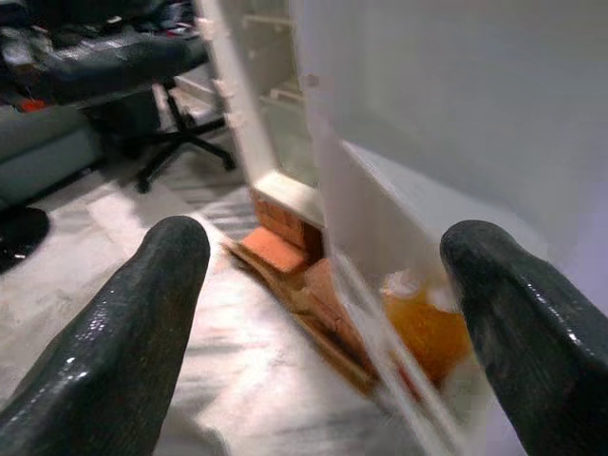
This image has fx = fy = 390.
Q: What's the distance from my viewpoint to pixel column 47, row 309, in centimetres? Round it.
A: ~115 centimetres
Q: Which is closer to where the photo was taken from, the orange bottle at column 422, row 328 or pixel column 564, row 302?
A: pixel column 564, row 302
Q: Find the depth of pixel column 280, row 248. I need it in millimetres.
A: ~1101 millimetres
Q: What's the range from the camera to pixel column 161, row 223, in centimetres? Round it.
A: ~10 centimetres
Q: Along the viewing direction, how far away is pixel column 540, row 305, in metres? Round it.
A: ~0.07 metres
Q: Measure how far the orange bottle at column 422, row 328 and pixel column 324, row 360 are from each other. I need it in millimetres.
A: ~516 millimetres
